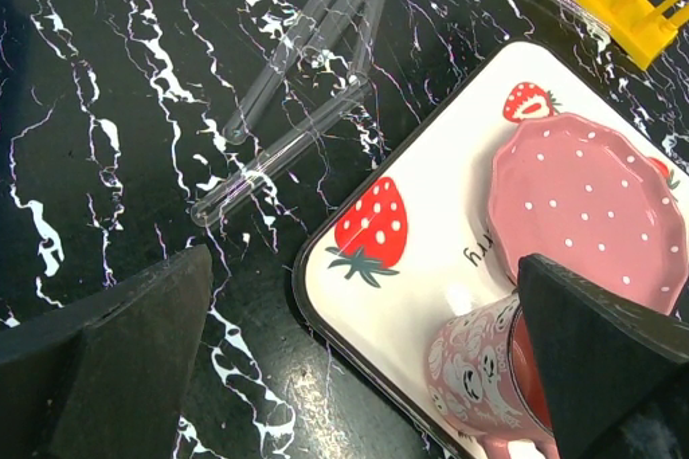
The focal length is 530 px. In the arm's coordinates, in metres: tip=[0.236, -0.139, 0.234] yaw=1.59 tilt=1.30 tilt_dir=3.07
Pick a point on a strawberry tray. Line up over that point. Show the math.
Strawberry tray: at (376, 290)
Spot straight below the gripper: (269, 357)
Offset right in the picture ≈ 0.073 m
Offset up in the picture ≈ 0.051 m
Picture right, in the arm's axes = (cos(yaw), sin(yaw)) = (cos(1.59), sin(1.59)) = (-0.019, 1.000)
Picture up, in the arm's axes = (-sin(yaw), cos(yaw)) = (-1.000, -0.019)
Move = offset right * picture right + offset up * picture up = 0.073 * (-0.019, 1.000) + 0.051 * (-1.000, -0.019) = (-0.052, 0.072) m
Target = tip + move = (0.236, -0.139) + (-0.052, 0.072) = (0.184, -0.067) m
Distance to move = sqrt((-0.052)^2 + 0.072^2) = 0.089 m
Lined up before moving (within 0.02 m)? 0.089 >= 0.02, so no
